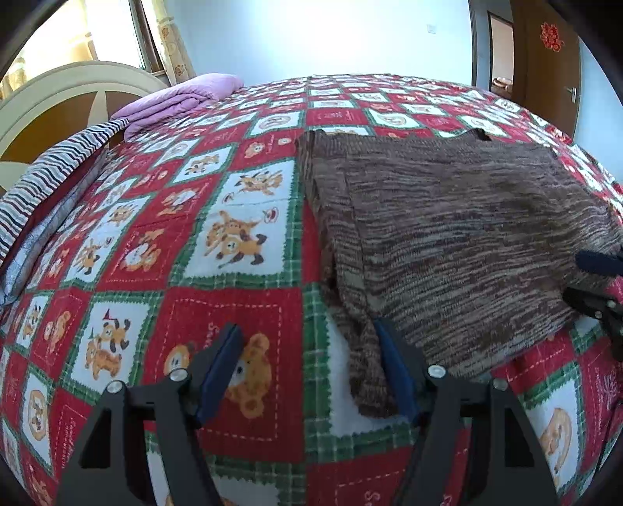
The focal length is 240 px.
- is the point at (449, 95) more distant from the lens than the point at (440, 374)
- yes
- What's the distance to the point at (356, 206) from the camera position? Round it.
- 0.16m
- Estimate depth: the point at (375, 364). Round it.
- 0.09m
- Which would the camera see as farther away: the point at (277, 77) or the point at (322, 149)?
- the point at (277, 77)
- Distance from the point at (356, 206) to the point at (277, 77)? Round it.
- 1.92m
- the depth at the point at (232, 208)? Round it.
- 0.20m
